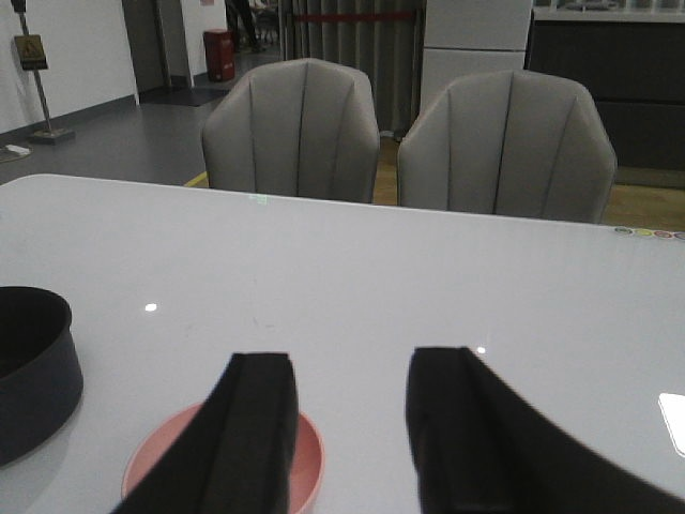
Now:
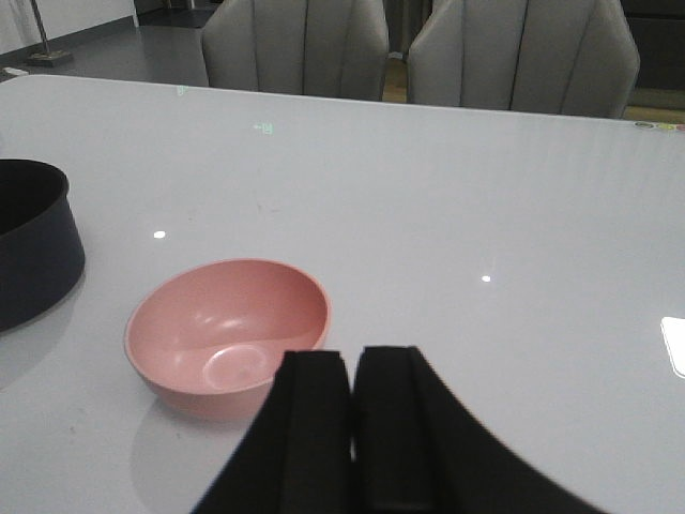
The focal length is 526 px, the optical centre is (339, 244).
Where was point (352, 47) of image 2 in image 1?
[345, 143]
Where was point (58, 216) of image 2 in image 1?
[60, 351]
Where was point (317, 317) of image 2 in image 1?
[312, 458]
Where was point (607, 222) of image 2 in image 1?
[592, 338]
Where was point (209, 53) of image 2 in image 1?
[208, 146]
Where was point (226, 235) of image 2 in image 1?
[222, 353]
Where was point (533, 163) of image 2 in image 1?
[519, 272]
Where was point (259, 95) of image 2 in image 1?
[256, 196]
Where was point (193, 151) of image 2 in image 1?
[191, 258]
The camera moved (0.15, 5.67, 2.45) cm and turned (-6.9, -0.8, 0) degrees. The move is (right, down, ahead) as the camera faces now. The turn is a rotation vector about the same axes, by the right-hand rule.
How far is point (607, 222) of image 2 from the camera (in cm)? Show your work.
Match in image 1: (592, 338)
Lens distortion: small
Corrected for the turn = (592, 338) rotated by (6.9, 0.8, 0) degrees = (597, 274)
Shift in y = 274 − 222 = 52 px
Pixels from centre = 274 − 244 = 30 px
Depth = (focal length × move down − pixels from centre × move ahead) ÷ shift = (526 × 5.67 − 30 × 2.45) ÷ 52 = (2982.42 − 73.5) ÷ 52 = 2908.92 ÷ 52 = 55.9 cm
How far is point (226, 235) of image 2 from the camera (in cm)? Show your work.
Match in image 1: (222, 353)
Lens distortion: small
Corrected for the turn = (222, 353) rotated by (6.9, 0.8, 0) degrees = (232, 288)
Shift in y = 288 − 235 = 53 px
Pixels from centre = 288 − 244 = 44 px
Depth = (focal length × move down − pixels from centre × move ahead) ÷ shift = (526 × 5.67 − 44 × 2.45) ÷ 53 = (2982.42 − 107.8) ÷ 53 = 2874.62 ÷ 53 = 54.2 cm
